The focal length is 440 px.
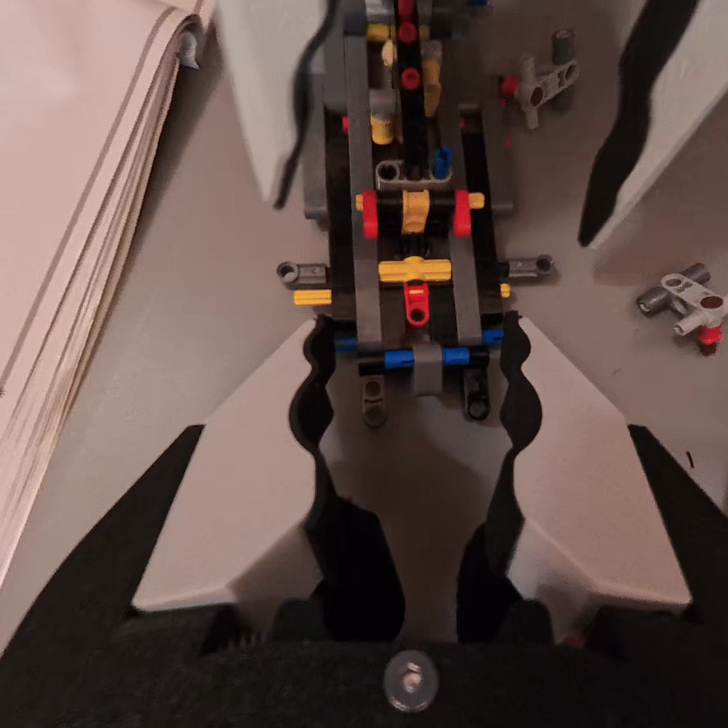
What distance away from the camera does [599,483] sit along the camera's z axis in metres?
0.074

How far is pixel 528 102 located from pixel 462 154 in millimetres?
33

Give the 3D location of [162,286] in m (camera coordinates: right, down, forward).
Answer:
(-0.067, -0.027, 0.162)

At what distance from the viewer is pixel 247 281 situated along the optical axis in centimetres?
16.0

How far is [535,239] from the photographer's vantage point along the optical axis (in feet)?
0.512

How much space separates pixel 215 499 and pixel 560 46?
0.184 metres

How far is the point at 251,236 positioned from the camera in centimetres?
16.3

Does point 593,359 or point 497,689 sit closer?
point 497,689

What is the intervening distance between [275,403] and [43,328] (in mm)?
102

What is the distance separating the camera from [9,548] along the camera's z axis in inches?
5.83

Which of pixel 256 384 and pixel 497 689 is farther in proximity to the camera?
pixel 256 384

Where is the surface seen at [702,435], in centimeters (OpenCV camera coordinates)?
(11.7, 2.5, 13.9)

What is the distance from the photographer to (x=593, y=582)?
59 mm

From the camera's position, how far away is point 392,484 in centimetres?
14.4

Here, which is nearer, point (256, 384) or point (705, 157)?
point (256, 384)

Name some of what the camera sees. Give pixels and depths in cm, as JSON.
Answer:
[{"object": "open instruction booklet", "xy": [34, 187], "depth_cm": 16.2}, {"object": "long lego chassis", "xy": [413, 210], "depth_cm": 13.3}, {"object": "grey table", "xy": [211, 279], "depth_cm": 16.1}]

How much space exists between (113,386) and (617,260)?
7.08 inches

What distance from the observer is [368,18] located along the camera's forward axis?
0.516 ft
